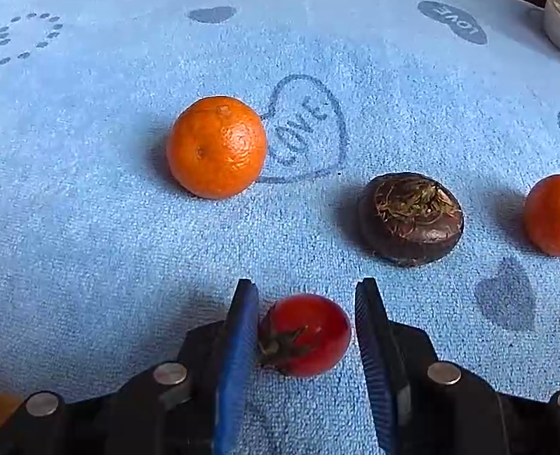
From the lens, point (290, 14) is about 0.28 m away.
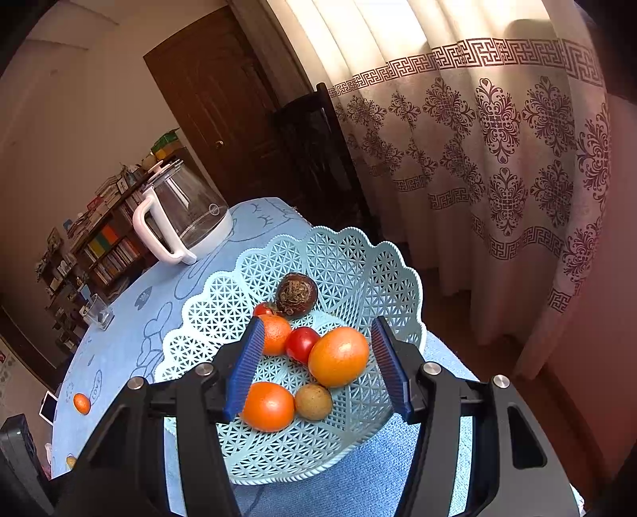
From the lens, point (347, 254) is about 0.21 m away.
